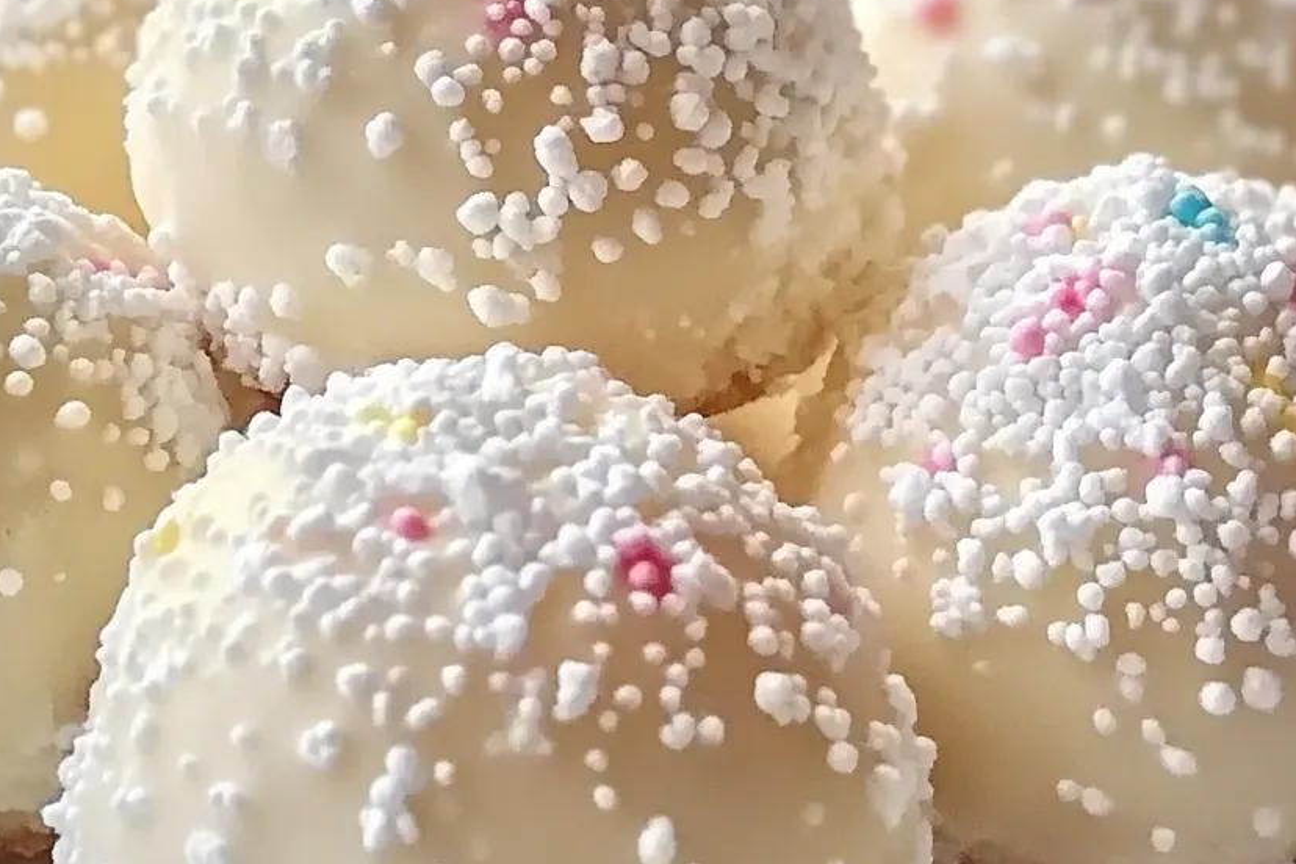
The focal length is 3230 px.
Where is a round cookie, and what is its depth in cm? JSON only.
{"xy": [492, 769], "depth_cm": 15.1}
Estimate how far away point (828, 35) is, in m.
0.18
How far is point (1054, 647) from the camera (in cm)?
16.6
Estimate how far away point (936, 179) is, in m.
0.20
